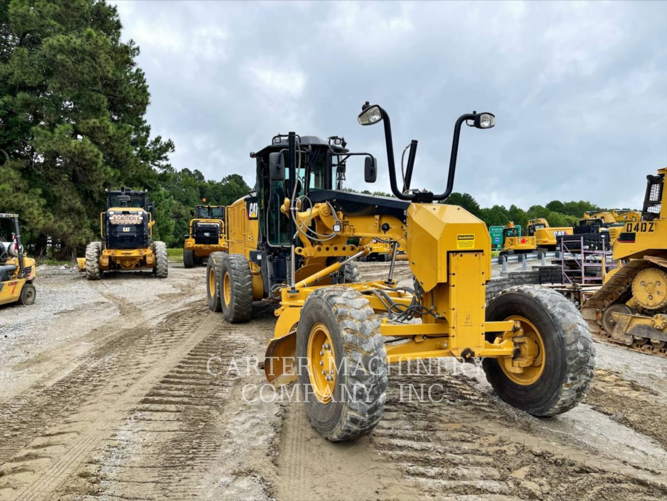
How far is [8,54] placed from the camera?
75.6 ft

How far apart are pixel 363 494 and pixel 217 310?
696 centimetres

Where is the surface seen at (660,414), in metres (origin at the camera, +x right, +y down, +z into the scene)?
(2.99, 1.49, 4.56)

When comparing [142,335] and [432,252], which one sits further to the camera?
[142,335]

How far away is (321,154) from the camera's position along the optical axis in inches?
297

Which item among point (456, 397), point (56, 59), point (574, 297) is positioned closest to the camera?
point (456, 397)

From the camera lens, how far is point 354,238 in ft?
19.2

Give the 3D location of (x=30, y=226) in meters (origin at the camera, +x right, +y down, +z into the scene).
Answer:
(-12.38, -0.99, 20.39)

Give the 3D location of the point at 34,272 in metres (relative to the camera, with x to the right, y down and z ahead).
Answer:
(-6.91, 0.51, 11.52)

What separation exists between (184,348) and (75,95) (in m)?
20.0

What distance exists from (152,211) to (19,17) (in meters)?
11.2

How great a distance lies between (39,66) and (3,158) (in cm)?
437

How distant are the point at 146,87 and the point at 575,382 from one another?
27.5 metres

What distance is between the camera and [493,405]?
14.6ft

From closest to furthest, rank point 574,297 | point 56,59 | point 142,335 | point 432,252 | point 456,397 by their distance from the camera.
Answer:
1. point 432,252
2. point 456,397
3. point 142,335
4. point 574,297
5. point 56,59

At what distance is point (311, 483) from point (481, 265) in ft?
6.37

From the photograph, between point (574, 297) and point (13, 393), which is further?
point (574, 297)

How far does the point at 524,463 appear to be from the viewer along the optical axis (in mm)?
3404

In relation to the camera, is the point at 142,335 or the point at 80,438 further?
the point at 142,335

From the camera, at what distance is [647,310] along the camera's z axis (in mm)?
7734

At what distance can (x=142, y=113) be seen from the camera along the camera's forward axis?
86.1 feet

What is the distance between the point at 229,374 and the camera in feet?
18.2

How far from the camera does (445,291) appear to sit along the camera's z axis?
12.5 ft
